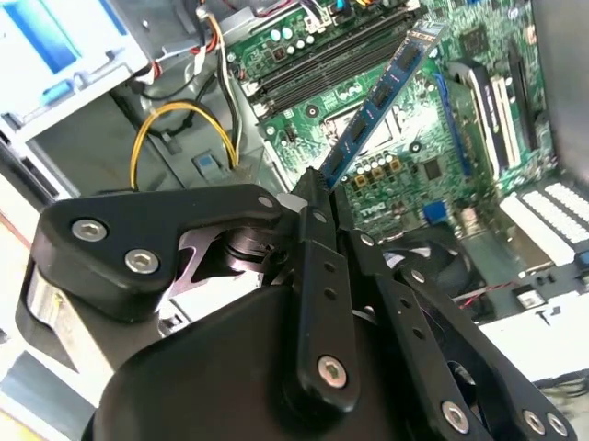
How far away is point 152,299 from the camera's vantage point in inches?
2.85

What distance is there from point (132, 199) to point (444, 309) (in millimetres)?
94

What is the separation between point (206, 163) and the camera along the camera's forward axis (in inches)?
14.77

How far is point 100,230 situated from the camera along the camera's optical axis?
0.076m

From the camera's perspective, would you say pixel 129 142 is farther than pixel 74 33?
Yes

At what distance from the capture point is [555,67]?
0.297 m

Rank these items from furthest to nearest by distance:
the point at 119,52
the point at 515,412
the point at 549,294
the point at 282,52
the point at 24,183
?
the point at 282,52 → the point at 549,294 → the point at 24,183 → the point at 119,52 → the point at 515,412

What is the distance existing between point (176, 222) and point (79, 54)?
136 mm

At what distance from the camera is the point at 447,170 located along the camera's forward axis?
1.192 ft

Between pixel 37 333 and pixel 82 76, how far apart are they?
0.151 metres

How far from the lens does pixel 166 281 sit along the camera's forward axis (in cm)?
7.4

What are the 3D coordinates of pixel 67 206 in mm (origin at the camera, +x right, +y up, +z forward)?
(-48, 2, 77)

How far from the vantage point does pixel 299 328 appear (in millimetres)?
72

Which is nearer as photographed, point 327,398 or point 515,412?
point 327,398

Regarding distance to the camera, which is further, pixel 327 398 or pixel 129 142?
pixel 129 142

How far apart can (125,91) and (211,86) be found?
8.0 cm

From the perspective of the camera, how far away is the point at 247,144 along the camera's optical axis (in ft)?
1.197

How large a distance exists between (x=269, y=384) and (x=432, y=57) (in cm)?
32.2

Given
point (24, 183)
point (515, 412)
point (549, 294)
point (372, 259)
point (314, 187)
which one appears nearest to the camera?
point (515, 412)

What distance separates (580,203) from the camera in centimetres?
31.9

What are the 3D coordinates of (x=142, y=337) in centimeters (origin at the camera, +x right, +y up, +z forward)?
(-3.0, -2.4, 7.2)

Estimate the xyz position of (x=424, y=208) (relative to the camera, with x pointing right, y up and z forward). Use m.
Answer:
(0.138, 0.010, 0.384)
